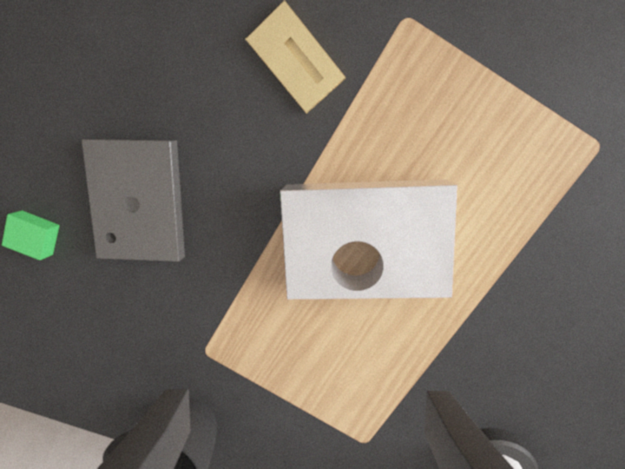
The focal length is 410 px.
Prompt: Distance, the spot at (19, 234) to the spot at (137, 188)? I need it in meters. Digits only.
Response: 0.128

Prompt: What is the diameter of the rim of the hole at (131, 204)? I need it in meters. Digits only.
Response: 0.015

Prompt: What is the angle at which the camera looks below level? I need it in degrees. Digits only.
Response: 75

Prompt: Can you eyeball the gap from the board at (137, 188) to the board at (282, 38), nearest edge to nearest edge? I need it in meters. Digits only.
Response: 0.106

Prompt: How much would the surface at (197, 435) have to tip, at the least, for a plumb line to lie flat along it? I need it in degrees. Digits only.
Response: 2

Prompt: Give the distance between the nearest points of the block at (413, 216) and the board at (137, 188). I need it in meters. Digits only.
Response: 0.101

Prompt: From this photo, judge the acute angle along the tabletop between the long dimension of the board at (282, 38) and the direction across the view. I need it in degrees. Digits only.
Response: 49

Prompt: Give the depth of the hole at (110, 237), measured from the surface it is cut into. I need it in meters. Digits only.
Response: 0.009

